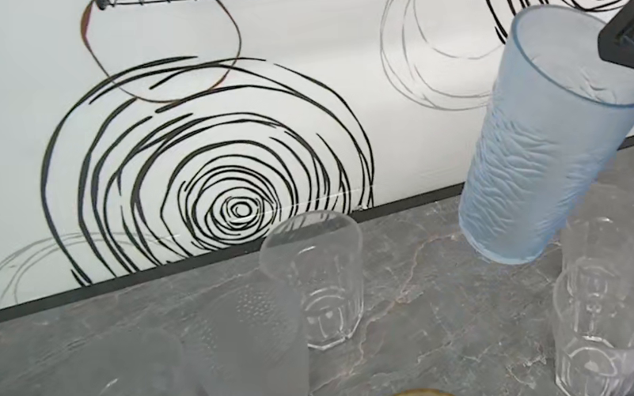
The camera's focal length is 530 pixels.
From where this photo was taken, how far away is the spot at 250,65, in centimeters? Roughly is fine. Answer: I'd estimate 56 cm.
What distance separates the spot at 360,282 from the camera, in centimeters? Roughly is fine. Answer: Looks like 51 cm.
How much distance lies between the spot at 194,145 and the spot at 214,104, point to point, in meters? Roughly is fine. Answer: My estimate is 0.05 m.
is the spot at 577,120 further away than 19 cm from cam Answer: Yes.
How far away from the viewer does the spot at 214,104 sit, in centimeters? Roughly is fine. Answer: That's 58 cm.
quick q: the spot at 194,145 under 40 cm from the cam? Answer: No.
